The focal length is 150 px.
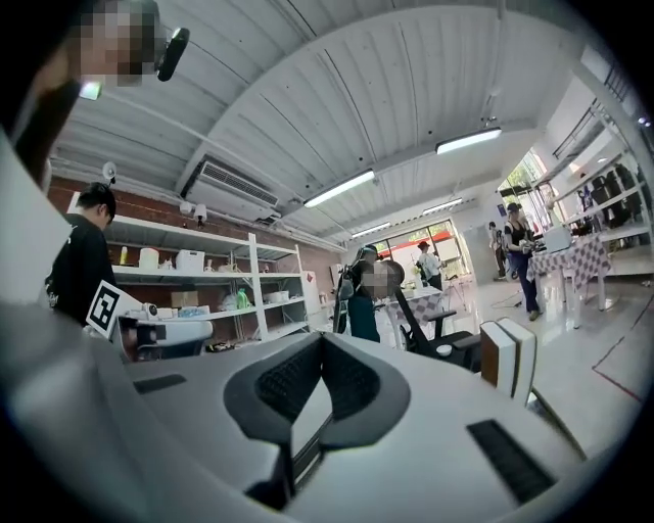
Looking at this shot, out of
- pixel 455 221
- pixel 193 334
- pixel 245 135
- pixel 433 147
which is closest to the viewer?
pixel 193 334

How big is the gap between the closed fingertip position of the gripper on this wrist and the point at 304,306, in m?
2.743

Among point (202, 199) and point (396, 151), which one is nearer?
point (202, 199)

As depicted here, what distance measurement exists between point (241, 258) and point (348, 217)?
9.784ft

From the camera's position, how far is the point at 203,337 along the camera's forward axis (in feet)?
0.533

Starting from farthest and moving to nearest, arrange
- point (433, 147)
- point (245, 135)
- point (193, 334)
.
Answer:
point (433, 147), point (245, 135), point (193, 334)

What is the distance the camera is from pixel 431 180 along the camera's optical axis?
2929 millimetres

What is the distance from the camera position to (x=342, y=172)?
8.015 feet

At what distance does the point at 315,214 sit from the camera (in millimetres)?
3721

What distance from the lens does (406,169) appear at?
8.284 ft

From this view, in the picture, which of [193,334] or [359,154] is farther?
[359,154]

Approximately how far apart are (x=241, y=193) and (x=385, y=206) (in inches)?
138.80

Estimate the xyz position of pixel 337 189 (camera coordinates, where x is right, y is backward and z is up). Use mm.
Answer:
(197, -2255, 1066)

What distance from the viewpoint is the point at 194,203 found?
1840 mm

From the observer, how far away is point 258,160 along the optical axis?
1.851 m

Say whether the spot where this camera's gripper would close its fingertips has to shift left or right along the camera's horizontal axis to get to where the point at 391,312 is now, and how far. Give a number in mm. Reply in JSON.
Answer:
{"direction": "right", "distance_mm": 743}

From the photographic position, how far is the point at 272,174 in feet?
7.122

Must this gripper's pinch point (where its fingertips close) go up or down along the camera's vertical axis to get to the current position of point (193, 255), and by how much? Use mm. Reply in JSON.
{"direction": "up", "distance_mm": 82}

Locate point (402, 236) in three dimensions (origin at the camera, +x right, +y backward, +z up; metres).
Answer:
(2.749, -5.148, 0.795)

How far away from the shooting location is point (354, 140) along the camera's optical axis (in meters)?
1.832

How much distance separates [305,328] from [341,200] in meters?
2.771

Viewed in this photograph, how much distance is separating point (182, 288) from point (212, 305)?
0.599 m

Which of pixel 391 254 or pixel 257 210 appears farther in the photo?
pixel 391 254

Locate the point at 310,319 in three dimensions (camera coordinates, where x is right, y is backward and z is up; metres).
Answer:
(-0.261, -2.616, -1.069)

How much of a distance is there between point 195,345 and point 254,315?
2567 millimetres

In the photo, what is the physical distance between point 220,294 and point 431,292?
108.35 inches

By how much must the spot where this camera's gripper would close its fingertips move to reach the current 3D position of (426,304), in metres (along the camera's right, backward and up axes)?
(1.042, -1.269, -0.418)
